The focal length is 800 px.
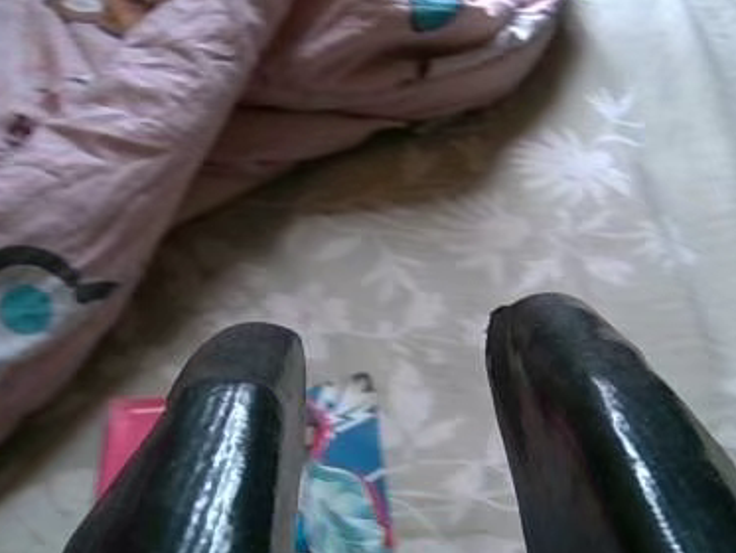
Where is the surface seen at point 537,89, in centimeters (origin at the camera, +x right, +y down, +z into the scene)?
(13.9, -15.3, 65.3)

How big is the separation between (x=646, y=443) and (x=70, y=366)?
396 mm

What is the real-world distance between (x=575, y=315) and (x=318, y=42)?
1.572ft

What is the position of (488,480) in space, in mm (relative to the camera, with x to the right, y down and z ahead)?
(60, 103, 393)

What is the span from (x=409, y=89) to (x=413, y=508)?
1.018 ft

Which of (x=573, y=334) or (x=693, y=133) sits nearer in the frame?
(x=573, y=334)

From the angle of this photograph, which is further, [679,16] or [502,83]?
[679,16]

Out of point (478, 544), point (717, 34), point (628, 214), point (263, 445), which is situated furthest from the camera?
point (717, 34)

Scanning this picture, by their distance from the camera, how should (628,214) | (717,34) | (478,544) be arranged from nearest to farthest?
(478,544) → (628,214) → (717,34)

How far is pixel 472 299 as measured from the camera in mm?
487

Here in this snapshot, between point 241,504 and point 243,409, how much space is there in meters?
0.01

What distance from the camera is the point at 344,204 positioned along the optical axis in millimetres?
553

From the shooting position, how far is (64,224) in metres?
0.41

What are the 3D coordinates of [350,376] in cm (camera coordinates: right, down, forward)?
(-1.0, 5.4, 42.8)

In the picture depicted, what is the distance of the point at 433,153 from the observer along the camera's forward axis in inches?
23.44

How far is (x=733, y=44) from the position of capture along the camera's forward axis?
702mm

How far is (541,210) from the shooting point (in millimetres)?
548

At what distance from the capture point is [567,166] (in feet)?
1.91

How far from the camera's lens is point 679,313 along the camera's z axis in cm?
47.5

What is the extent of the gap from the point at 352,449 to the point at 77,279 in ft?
0.55

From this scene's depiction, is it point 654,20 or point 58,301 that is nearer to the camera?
point 58,301

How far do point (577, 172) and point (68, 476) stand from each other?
1.299ft

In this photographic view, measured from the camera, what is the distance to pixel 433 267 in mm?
507
